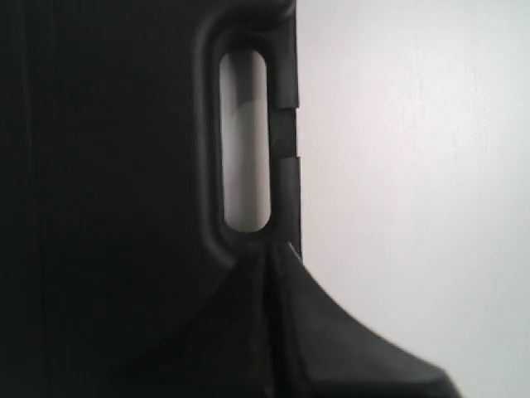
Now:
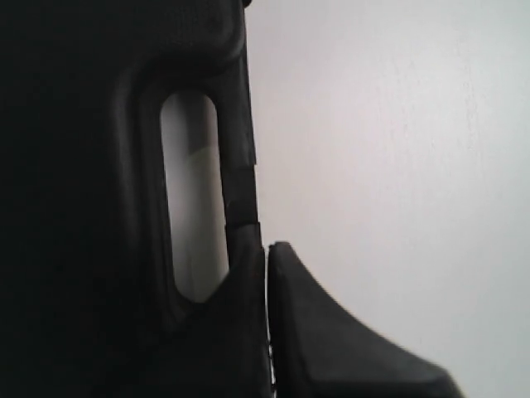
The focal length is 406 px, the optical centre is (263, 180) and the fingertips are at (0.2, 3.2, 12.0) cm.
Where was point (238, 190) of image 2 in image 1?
[282, 129]
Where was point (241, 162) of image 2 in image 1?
[287, 102]
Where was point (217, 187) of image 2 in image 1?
[262, 135]
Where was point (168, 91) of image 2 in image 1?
[228, 47]
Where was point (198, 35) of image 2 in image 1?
out of view
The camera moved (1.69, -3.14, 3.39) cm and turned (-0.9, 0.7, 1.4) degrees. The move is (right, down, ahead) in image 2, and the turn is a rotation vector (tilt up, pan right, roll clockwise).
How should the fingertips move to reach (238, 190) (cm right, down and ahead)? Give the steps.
Match in image 1: (282, 129)
Lens distortion: small
Without the rotation = (282, 129) rotated by (0.9, -0.7, -1.4) degrees = (276, 122)
Disparity in y = 122 - 190 = -68 px
Pixels from centre = 122 - 180 = -58 px
Depth = (focal length × move down - pixels from centre × move ahead) / disparity = (406 × (-3.14) - (-58) × 3.39) / (-68) = (-1274.84 - (-196.62)) / (-68) = -1078.22 / (-68) = 15.9 cm
Right of the camera = (x - centre x) × depth / focal length = (238 - 263) × 15.9 / 406 = -1.0 cm
Down from the camera = (y - centre y) × depth / focal length = (190 - 180) × 15.9 / 406 = 0.4 cm
Offset = (right, down, depth) - fingertips = (-1.0, 0.4, 15.9) - (0.2, 3.2, 12.0) = (-1.2, -2.8, 3.9) cm
Between the fingers? no
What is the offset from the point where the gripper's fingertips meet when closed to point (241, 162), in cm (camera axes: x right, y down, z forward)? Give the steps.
Match in image 1: (287, 102)
Lens distortion: small
Without the rotation = (287, 102) rotated by (0.9, -0.7, -1.4) degrees = (280, 95)
Disparity in y = 95 - 162 = -67 px
Pixels from centre = 95 - 180 = -85 px
Depth = (focal length × move down - pixels from centre × move ahead) / disparity = (406 × (-3.14) - (-85) × 3.39) / (-67) = (-1274.84 - (-288.15)) / (-67) = -986.69 / (-67) = 14.7 cm
Right of the camera = (x - centre x) × depth / focal length = (241 - 263) × 14.7 / 406 = -0.8 cm
Down from the camera = (y - centre y) × depth / focal length = (162 - 180) × 14.7 / 406 = -0.7 cm
Offset = (right, down, depth) - fingertips = (-0.8, -0.7, 14.7) - (0.2, 3.2, 12.0) = (-1.0, -3.9, 2.7) cm
Between the fingers? no
